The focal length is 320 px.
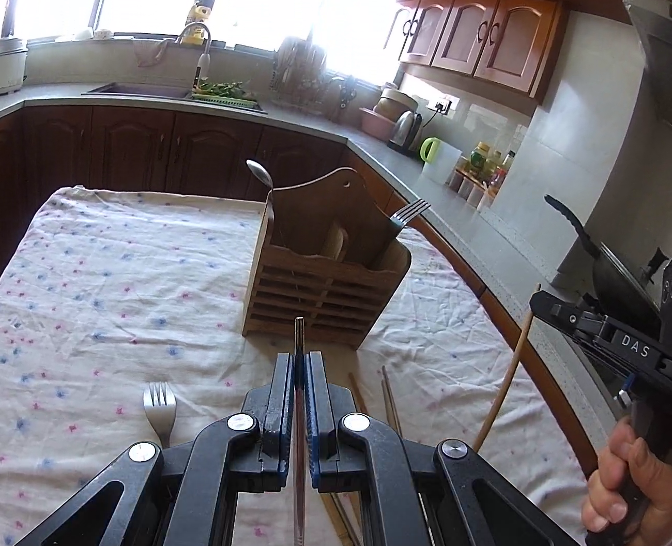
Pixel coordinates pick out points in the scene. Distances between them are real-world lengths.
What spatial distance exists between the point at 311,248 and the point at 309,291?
0.057m

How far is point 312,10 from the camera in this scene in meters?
1.420

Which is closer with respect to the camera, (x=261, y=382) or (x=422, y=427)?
(x=261, y=382)

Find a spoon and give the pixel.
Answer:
(260, 173)

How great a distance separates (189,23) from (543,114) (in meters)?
1.633

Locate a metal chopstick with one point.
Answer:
[299,349]

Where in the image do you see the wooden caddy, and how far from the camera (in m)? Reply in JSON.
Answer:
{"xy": [326, 277], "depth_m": 0.304}

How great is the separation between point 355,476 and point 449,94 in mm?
1844

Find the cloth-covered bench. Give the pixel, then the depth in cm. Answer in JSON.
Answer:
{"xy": [104, 277], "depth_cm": 30.6}

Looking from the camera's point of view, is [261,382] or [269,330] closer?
[261,382]

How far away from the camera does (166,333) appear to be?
28.9 centimetres

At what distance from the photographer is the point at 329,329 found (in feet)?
1.149

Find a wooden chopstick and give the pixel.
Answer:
[507, 380]

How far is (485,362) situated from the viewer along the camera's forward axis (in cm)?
45.2

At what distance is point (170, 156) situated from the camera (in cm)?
108.7

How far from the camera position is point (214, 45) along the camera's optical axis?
1286 mm

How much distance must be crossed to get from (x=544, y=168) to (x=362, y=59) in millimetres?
1445

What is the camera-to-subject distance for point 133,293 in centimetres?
30.9

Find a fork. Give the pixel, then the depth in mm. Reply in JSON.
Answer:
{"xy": [407, 217], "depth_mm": 338}

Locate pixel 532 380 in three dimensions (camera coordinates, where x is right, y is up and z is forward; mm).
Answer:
(369, -192, 483)

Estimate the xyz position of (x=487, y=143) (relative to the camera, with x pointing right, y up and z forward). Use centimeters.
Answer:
(70.4, 58.2, 125.5)

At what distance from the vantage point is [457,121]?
1.425 meters

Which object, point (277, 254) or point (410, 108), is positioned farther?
point (410, 108)
